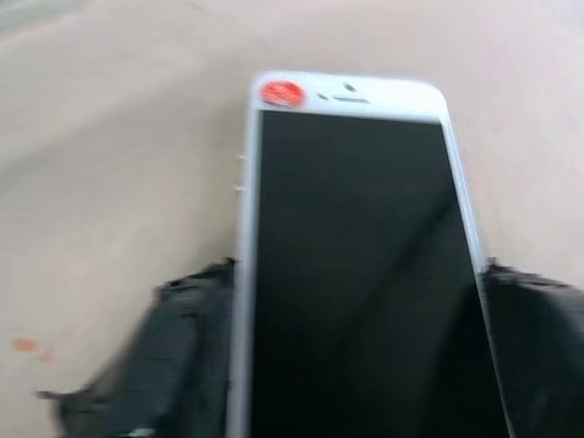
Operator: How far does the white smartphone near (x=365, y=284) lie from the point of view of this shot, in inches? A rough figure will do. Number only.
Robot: 4
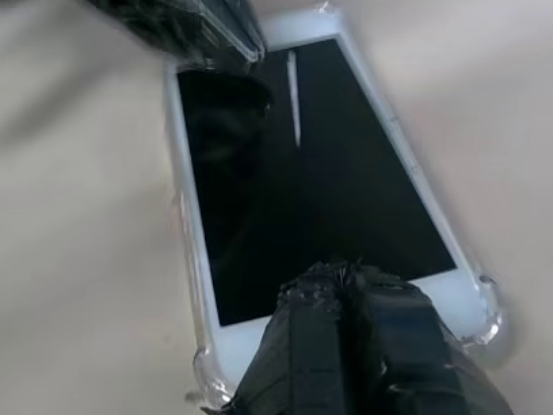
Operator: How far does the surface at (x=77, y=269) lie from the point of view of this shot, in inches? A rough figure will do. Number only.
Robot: 5
